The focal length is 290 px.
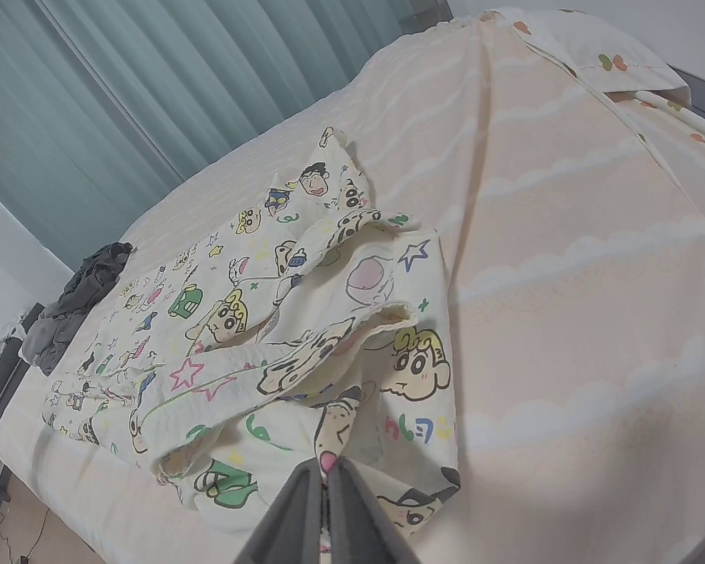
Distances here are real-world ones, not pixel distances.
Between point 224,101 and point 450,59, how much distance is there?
1520 millimetres

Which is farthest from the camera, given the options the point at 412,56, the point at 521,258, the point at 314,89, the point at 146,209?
the point at 146,209

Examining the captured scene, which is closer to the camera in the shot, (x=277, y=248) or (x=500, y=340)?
(x=500, y=340)

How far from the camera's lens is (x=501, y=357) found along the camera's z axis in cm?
13.0

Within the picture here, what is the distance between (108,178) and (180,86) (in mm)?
825

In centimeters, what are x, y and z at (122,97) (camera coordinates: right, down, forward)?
(-127.9, -111.9, 119.5)

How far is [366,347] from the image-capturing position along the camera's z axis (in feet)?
0.49

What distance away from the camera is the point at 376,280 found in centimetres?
19.0

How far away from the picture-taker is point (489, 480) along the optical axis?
97mm

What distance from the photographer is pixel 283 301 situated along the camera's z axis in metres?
0.21

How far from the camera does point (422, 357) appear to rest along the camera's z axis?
139 mm

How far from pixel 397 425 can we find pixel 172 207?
1.18 meters

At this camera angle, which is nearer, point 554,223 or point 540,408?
point 540,408

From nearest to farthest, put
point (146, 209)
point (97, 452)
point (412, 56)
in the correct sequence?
point (97, 452), point (412, 56), point (146, 209)

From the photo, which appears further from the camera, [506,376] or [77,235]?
[77,235]

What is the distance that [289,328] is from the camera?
19.8 centimetres

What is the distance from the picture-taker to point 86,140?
127.9 cm

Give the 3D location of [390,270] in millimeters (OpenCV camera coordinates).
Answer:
(25, -7, 189)

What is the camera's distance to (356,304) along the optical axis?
0.18 m

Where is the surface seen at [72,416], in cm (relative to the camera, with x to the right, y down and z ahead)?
(-38.1, 17.8, 25.6)

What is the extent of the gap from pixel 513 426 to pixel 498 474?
2.2 centimetres

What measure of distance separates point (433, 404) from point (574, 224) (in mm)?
138

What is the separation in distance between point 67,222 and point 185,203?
1830mm
